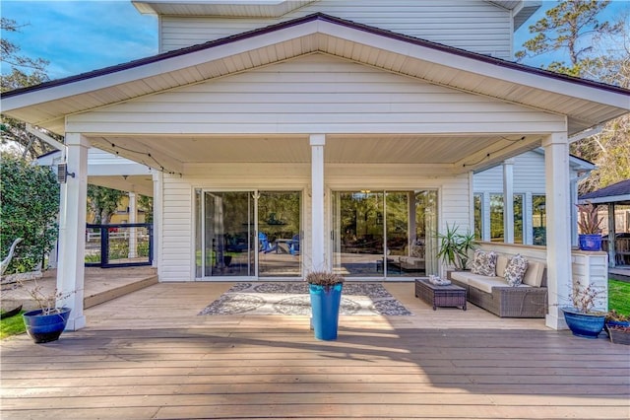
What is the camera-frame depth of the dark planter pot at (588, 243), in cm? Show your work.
Opposite edges: (578, 242), (601, 242)
True size parallel to the image plane ≈ 31.1 cm
Size in the image = 601 - 578 = 23 px
Focal length ≈ 320 px
Distance from the camera = focal length × true size / size in the image = 320 × 31.1 / 23 = 432.7 cm
